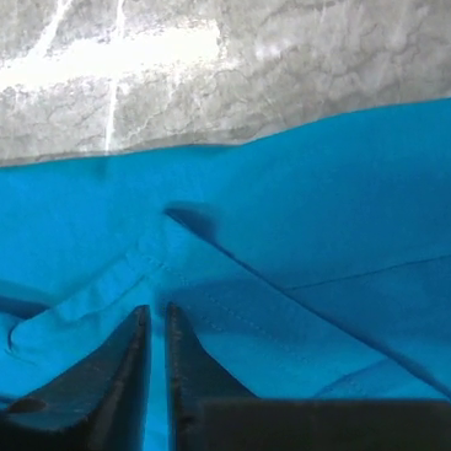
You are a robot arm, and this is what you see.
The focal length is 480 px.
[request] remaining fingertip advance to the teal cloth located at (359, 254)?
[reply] 1.2 cm
